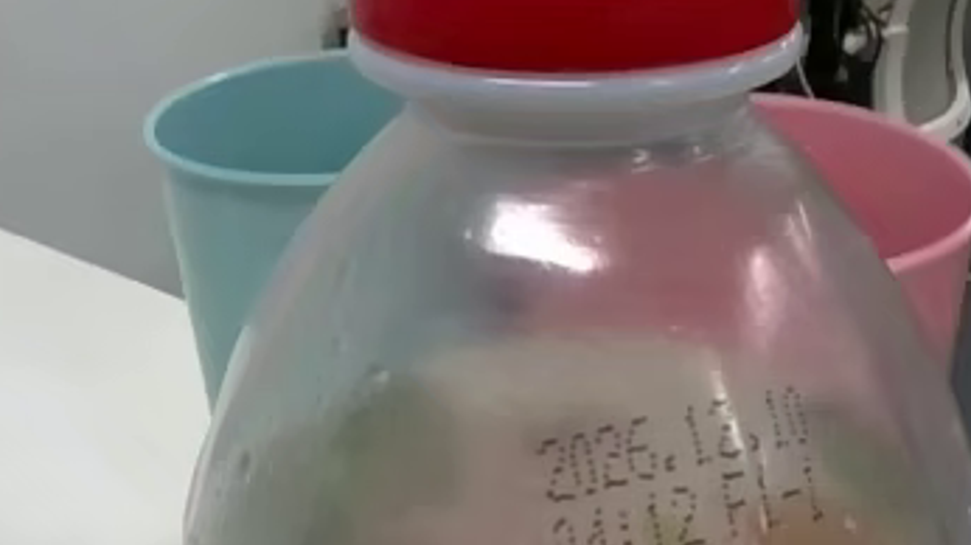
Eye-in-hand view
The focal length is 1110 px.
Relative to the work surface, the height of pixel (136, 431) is 0.0 in.
